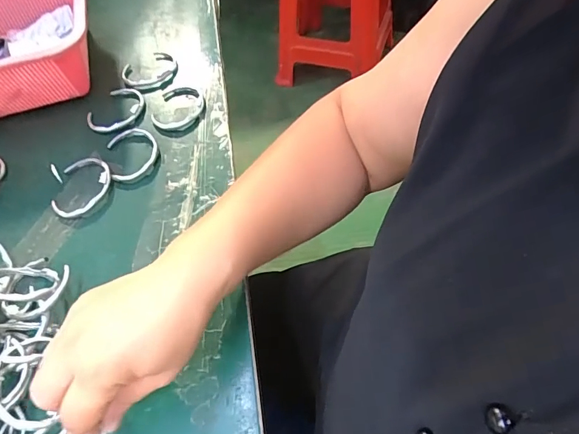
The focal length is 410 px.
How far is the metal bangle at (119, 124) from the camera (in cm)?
46.1
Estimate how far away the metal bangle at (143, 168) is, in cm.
42.6
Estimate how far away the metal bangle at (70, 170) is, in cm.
40.6
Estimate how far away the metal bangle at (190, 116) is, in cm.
45.5
